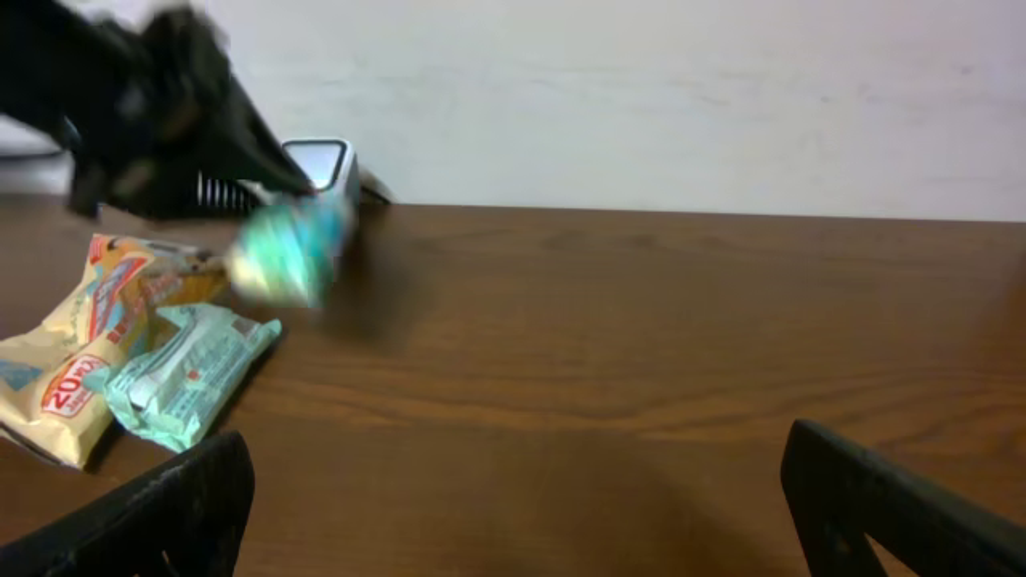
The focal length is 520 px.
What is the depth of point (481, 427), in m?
0.319
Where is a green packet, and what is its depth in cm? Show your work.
Position in the image: (169, 390)
Edge pixels: (126, 425), (236, 315)
Size in pixels = √((236 − 126)² + (425 − 315)²) = 156 px
True size ≈ 9.5 cm
Depth = focal length × true size / size in pixels = 520 × 9.5 / 156 = 31.7 cm
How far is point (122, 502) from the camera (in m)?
0.068
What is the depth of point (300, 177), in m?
0.312
